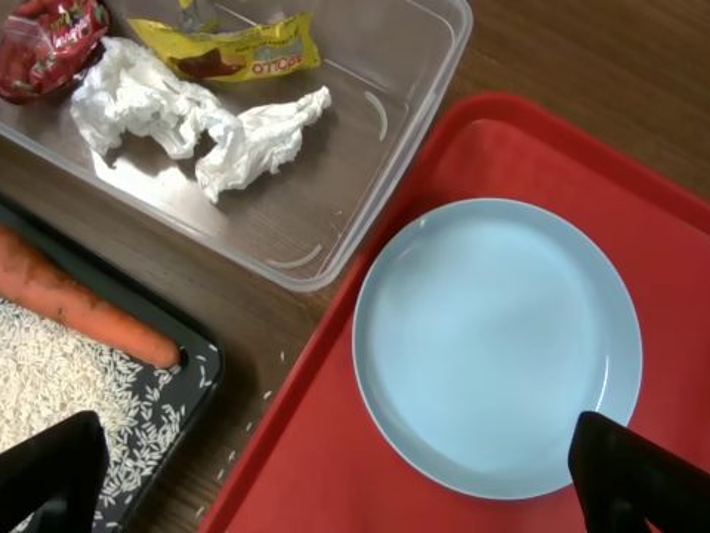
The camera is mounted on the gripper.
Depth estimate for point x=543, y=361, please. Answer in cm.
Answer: roughly 31.9 centimetres
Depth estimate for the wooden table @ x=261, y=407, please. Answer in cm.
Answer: roughly 30.1 centimetres
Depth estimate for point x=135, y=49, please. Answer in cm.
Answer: roughly 31.4 centimetres
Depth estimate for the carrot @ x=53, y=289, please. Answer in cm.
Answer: roughly 27.6 centimetres
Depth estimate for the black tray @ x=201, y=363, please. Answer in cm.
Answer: roughly 30.0 centimetres
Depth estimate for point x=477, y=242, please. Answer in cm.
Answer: roughly 33.2 centimetres
